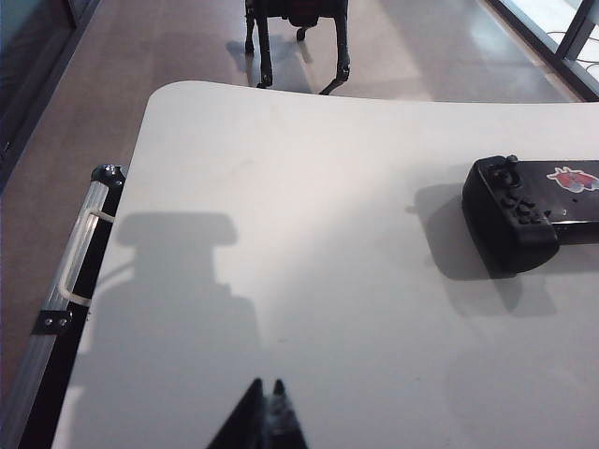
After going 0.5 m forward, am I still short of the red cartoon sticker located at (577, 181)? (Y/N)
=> N
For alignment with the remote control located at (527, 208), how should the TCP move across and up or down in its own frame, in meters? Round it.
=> 0.18 m right, 0.07 m down
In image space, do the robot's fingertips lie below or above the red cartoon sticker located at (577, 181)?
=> below
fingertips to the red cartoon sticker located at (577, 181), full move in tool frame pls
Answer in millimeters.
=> 247 mm right, 71 mm down, 290 mm forward
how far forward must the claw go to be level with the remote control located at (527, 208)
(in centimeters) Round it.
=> 23 cm
